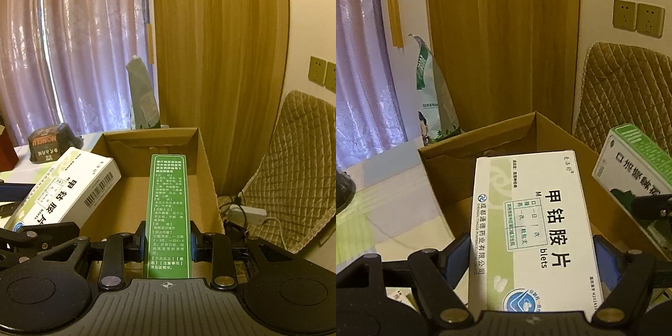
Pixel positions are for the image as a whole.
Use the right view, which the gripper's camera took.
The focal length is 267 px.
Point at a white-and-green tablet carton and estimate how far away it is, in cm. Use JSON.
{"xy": [536, 232], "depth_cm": 14.6}
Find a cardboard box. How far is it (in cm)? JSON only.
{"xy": [443, 175], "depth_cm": 41.7}
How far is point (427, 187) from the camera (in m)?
0.500
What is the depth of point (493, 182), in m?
0.169
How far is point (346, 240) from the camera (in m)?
0.384
